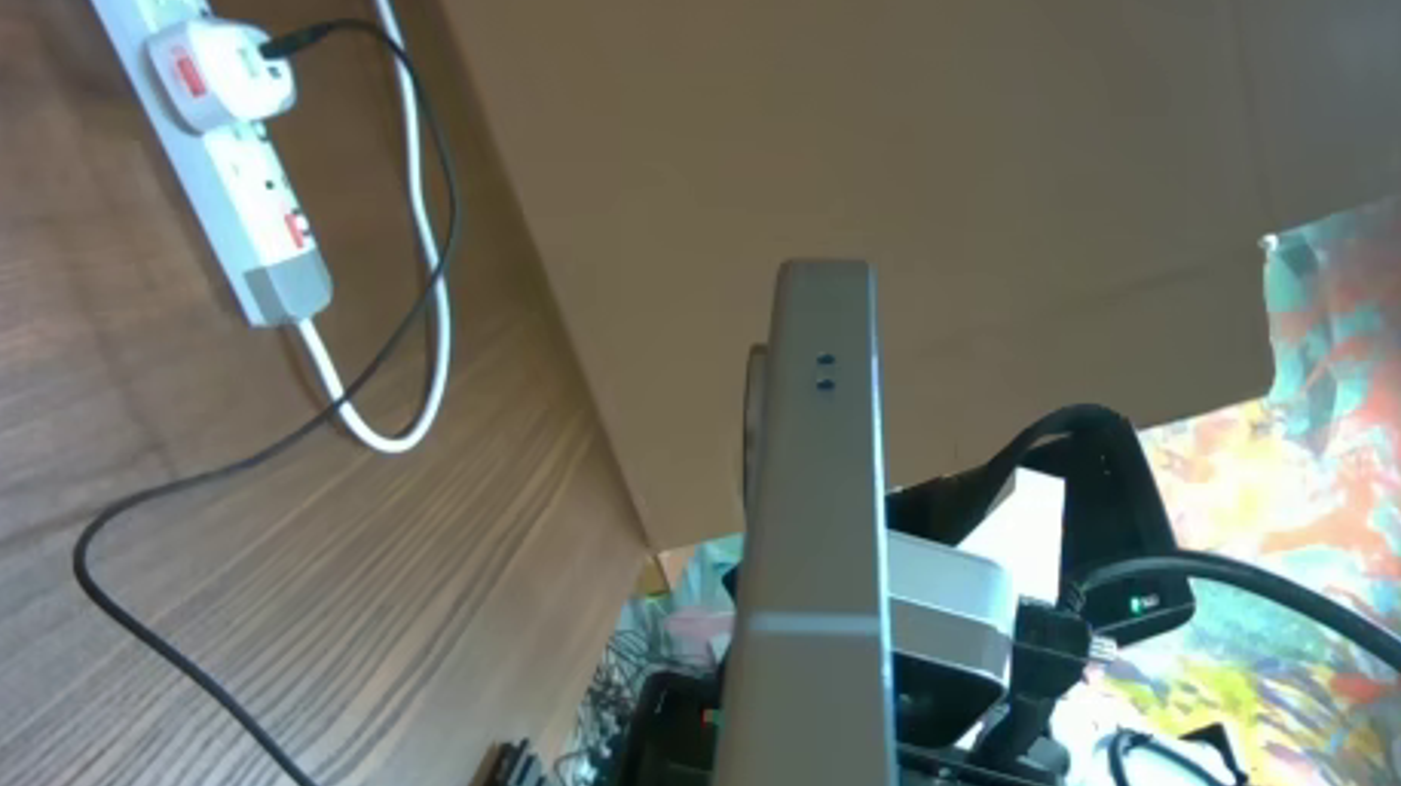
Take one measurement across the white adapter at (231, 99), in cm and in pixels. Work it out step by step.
Real size ≈ 7.2 cm
Edge pixels: (157, 136), (289, 71)
Size in the image = √((289 - 157)² + (136 - 71)²) = 147 px
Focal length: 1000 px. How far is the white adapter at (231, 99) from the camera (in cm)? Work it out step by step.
Depth = focal length · real size / size in the image = 1000 · 7.2 / 147 = 49.0 cm
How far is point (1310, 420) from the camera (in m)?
2.52
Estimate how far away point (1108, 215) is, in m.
0.91
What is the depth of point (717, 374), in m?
0.99
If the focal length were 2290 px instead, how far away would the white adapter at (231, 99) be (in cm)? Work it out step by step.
Depth = focal length · real size / size in the image = 2290 · 7.2 / 147 = 112.2 cm
